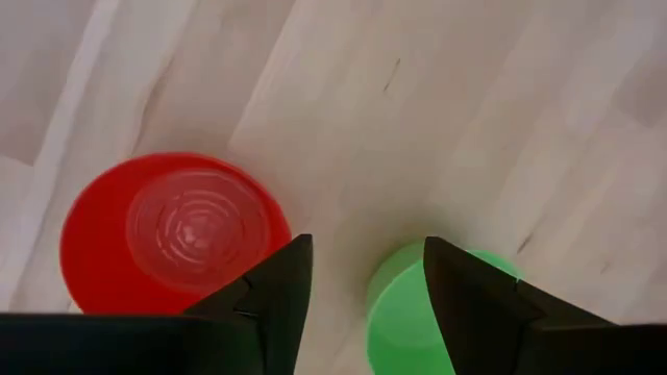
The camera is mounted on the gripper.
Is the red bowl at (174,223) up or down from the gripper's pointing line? down
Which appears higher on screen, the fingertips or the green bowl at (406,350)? the fingertips
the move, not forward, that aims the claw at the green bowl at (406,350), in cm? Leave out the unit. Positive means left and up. [-4.8, -16.5]
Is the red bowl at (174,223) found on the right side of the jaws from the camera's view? no
